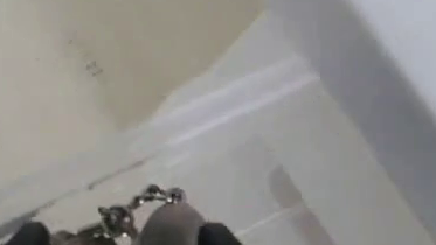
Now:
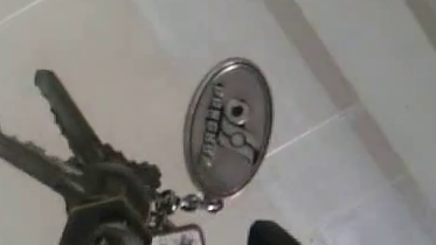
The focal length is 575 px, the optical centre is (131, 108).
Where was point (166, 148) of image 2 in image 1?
out of view
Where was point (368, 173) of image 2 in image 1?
out of view
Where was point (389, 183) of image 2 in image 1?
out of view
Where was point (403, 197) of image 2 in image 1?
out of view
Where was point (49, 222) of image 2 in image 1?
out of view
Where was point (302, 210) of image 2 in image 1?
out of view
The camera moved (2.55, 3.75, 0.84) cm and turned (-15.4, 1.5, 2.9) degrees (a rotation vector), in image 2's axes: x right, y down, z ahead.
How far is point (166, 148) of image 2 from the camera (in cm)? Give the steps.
Match in image 1: out of view, so can't triangulate
Estimated depth ~ 31.5 cm
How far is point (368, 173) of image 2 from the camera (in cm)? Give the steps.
Match in image 1: out of view, so can't triangulate
Estimated depth ~ 32.8 cm
